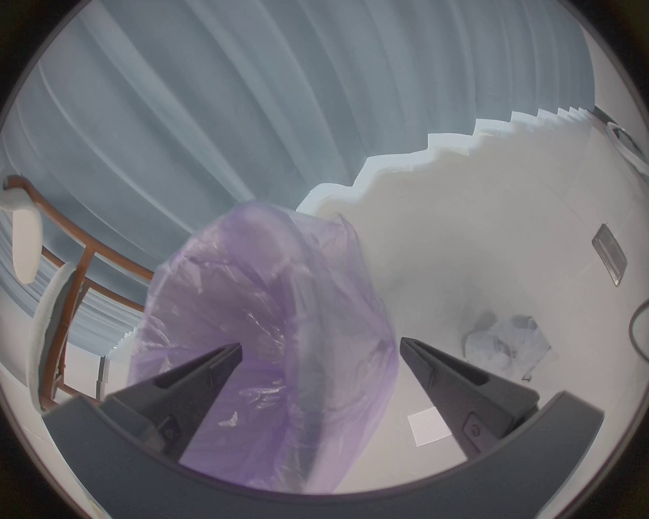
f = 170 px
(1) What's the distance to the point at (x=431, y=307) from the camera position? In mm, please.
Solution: Approximately 237 mm.
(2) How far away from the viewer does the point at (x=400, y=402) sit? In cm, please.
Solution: Approximately 18.9 cm.
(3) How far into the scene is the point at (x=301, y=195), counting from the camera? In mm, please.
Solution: Approximately 468 mm.
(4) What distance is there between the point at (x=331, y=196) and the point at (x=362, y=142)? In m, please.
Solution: Approximately 0.169 m.
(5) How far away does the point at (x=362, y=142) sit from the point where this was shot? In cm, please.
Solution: Approximately 40.3 cm.
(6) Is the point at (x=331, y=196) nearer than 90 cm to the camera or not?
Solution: Yes.
